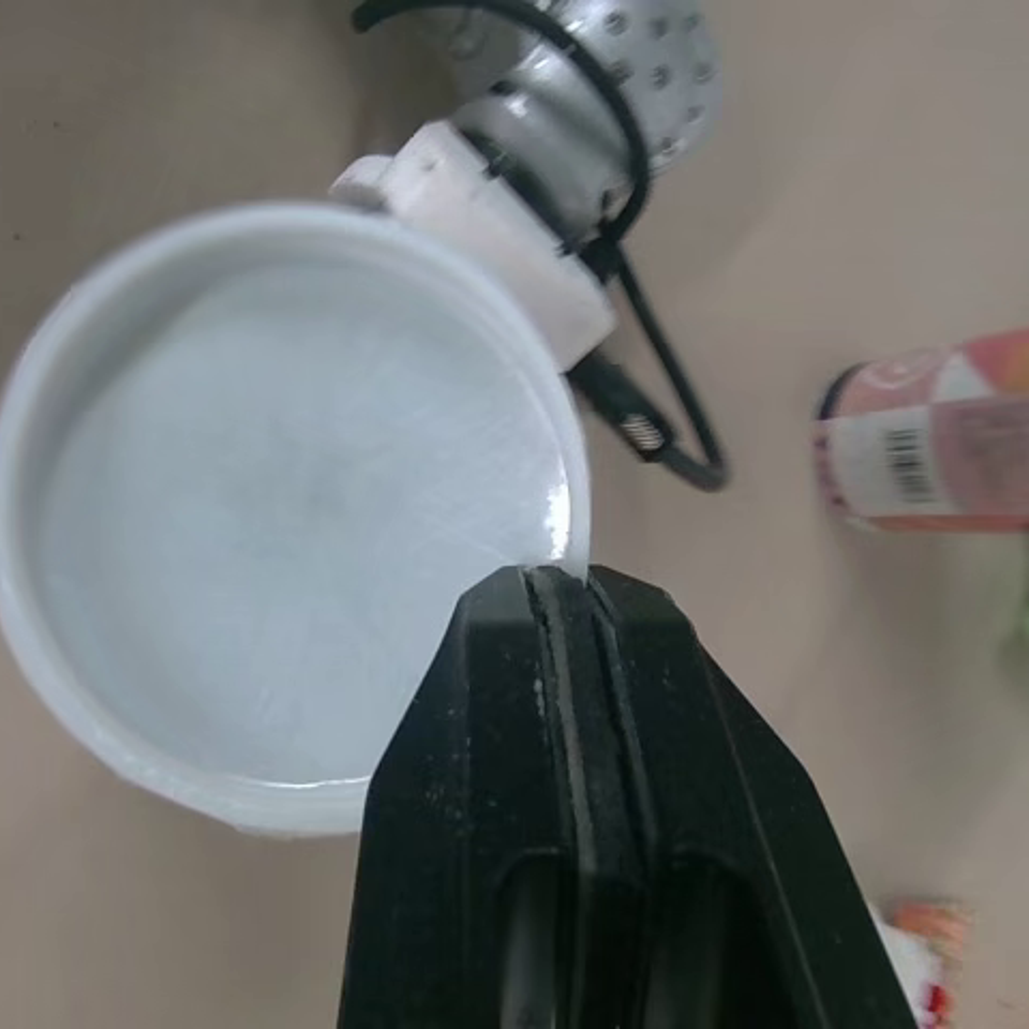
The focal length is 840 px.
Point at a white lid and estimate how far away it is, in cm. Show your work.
Pixel: (284, 427)
Opposite edges: (67, 725), (473, 265)
Size in the image = √((473 - 67)² + (725 - 265)²) = 614 px
True size ≈ 6.9 cm
Depth = focal length × true size / size in the image = 840 × 6.9 / 614 = 9.4 cm
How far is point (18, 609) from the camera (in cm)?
8.8
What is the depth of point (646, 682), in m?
0.07
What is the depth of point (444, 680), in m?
0.07
